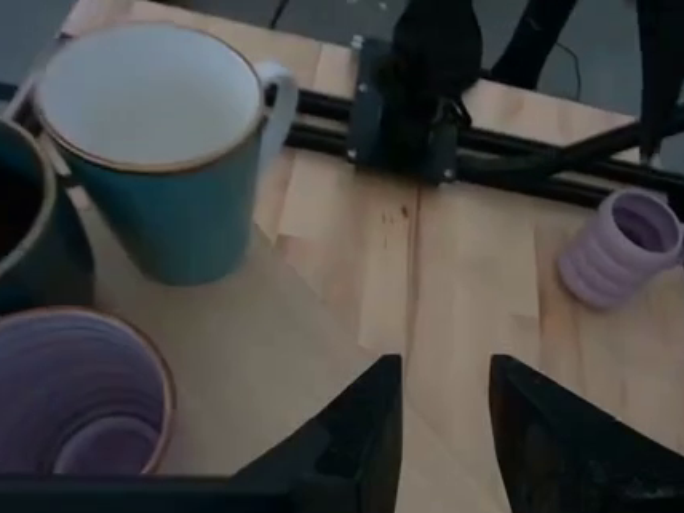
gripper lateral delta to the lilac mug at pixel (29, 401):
left by 0.169 metres
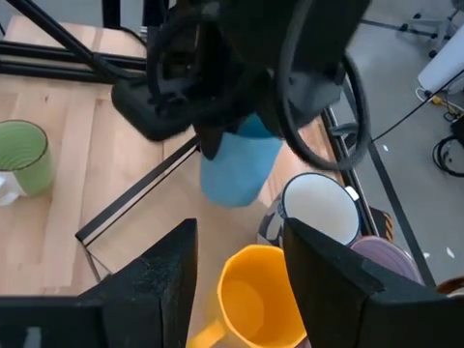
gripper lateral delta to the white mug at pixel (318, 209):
right by 0.096 metres
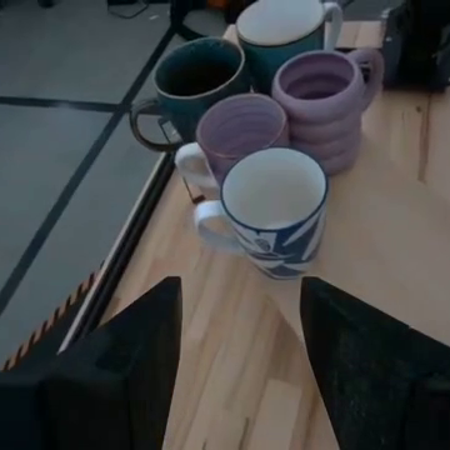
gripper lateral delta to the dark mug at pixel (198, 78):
left by 0.027 metres
